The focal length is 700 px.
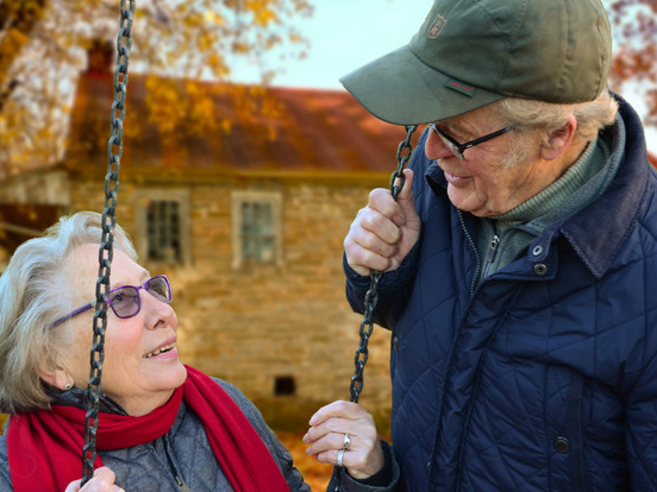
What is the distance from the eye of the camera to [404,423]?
6.68 ft

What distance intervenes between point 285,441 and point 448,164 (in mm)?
11308

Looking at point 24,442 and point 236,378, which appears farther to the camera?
point 236,378

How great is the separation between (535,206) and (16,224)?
1458cm

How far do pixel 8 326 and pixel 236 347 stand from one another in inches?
428

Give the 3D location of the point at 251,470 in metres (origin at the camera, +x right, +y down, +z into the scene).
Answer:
(-0.25, 0.73, 2.29)

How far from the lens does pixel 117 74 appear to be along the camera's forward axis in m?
1.76

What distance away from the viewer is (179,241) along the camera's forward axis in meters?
12.8

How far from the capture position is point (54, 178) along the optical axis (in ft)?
39.9

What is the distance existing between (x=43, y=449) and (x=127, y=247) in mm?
675

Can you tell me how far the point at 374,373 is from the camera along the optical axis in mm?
13884

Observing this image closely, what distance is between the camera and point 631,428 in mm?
1638

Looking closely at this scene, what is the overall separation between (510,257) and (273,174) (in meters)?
11.1

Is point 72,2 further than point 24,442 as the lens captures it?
Yes

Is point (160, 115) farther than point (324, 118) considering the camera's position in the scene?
No

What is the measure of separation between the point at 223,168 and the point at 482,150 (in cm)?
1098

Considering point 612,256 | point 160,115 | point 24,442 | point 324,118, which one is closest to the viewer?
point 612,256

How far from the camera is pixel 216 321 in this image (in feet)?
41.7

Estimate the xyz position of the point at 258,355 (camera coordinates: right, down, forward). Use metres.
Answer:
(-1.28, 2.02, 12.89)

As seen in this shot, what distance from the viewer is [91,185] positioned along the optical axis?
12.2 meters

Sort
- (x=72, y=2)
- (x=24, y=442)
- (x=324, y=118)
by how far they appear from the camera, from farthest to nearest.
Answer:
(x=324, y=118), (x=72, y=2), (x=24, y=442)

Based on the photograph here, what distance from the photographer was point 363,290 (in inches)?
82.7

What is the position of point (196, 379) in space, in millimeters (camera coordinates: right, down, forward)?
(-452, 461, 2411)
